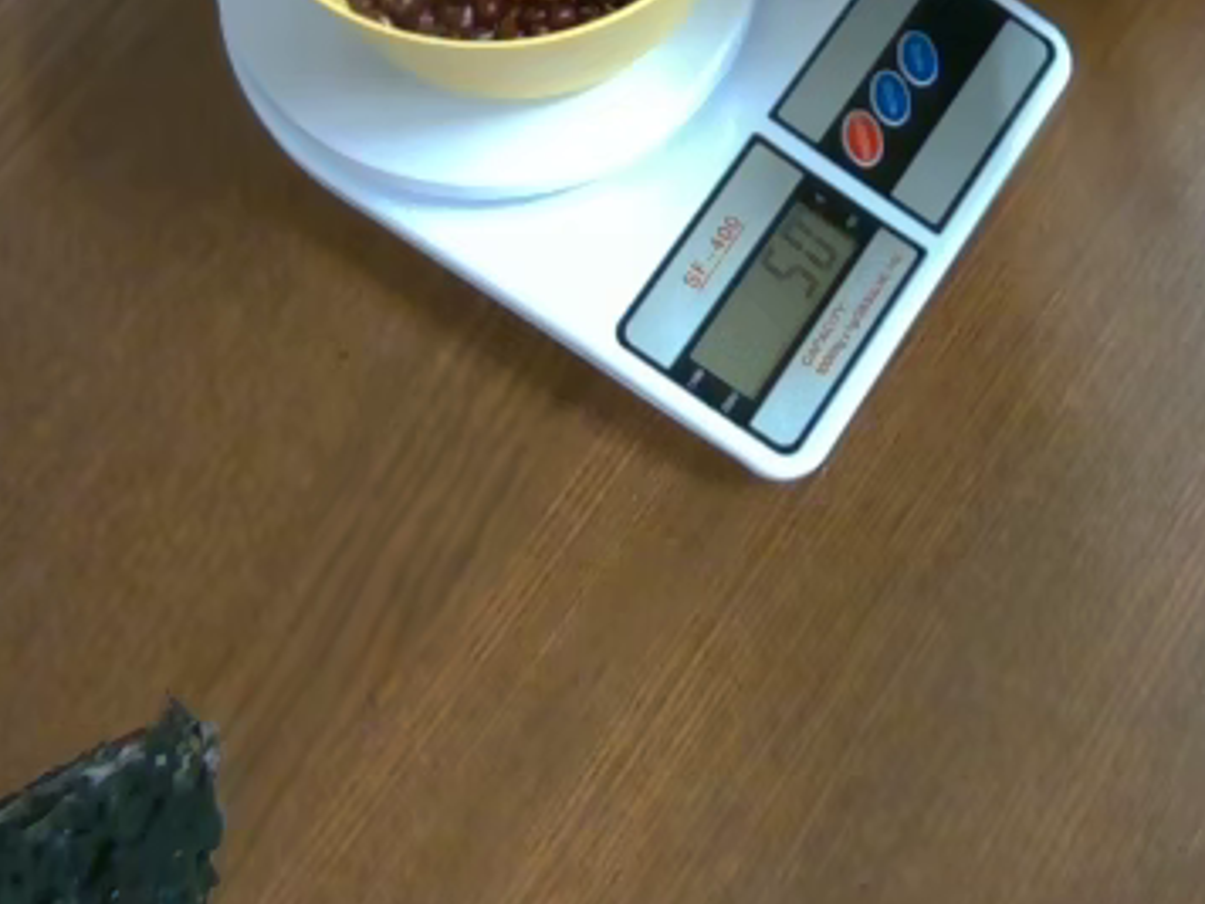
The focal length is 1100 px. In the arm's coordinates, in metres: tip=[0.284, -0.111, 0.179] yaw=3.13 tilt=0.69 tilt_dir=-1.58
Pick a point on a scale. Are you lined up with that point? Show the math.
Scale: pixel (810, 275)
Going straight down, the gripper lands at: (740, 720)
Error right in the image ≈ 0.018 m
Error up in the image ≈ 0.113 m
Image right, in the arm's axes = (cos(yaw), sin(yaw)) = (cos(3.13), sin(3.13)) = (-1.000, 0.012)
Image up, in the arm's axes = (-sin(yaw), cos(yaw)) = (-0.012, -1.000)
Move = error right · image right + error up · image up = 0.018 · (-1.000, 0.012) + 0.113 · (-0.012, -1.000) = (-0.019, -0.113) m
Goal = tip + move = (0.284, -0.111) + (-0.019, -0.113) = (0.265, -0.224) m
Distance to move = √((-0.019)² + (-0.113)²) = 0.115 m
Lined up (within 0.02 m)? 0.115 ≥ 0.02, so no
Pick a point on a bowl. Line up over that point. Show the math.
Bowl: pixel (489, 62)
Going straight down, the gripper lands at: (740, 720)
Error right in the image ≈ -0.054 m
Error up in the image ≈ 0.137 m
Image right, in the arm's axes = (cos(yaw), sin(yaw)) = (cos(3.13), sin(3.13)) = (-1.000, 0.012)
Image up, in the arm's axes = (-sin(yaw), cos(yaw)) = (-0.012, -1.000)
Move = error right · image right + error up · image up = -0.054 · (-1.000, 0.012) + 0.137 · (-0.012, -1.000) = (0.052, -0.138) m
Goal = tip + move = (0.284, -0.111) + (0.052, -0.138) = (0.336, -0.249) m
Distance to move = √(0.052² + (-0.138)²) = 0.147 m
Lined up to begin with (within 0.02 m)? 0.147 ≥ 0.02, so no
